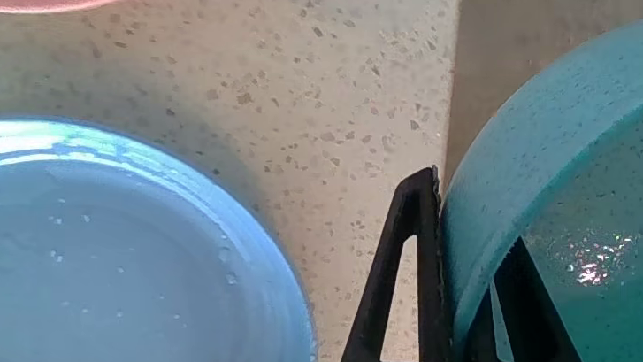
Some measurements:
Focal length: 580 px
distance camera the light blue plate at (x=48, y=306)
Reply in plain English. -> The estimated depth of the light blue plate at (x=48, y=306) from the camera is 10.2 inches.
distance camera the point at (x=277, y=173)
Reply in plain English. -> The estimated depth of the point at (x=277, y=173) from the camera is 9.9 inches.
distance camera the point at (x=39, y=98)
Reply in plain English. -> The estimated depth of the point at (x=39, y=98) from the camera is 9.2 inches.
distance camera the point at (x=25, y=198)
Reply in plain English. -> The estimated depth of the point at (x=25, y=198) from the camera is 9.5 inches.
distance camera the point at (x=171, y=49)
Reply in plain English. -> The estimated depth of the point at (x=171, y=49) from the camera is 9.2 inches.
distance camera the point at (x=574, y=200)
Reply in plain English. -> The estimated depth of the point at (x=574, y=200) from the camera is 5.5 inches.
